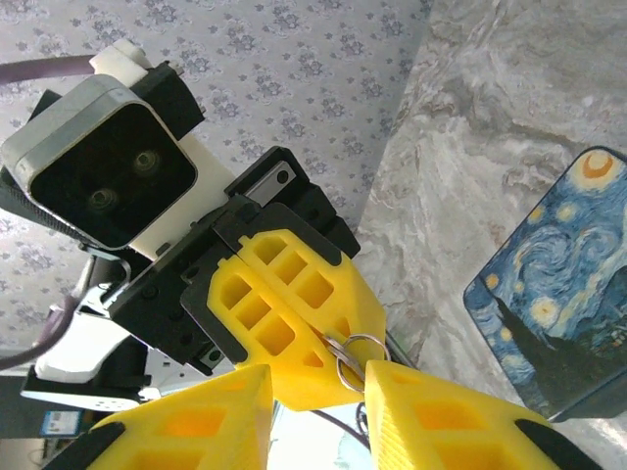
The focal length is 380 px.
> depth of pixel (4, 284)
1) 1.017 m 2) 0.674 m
2
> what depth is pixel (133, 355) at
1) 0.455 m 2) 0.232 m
1
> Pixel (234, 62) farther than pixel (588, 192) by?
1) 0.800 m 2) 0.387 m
2
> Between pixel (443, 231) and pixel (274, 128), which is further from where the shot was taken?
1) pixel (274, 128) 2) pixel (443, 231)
1
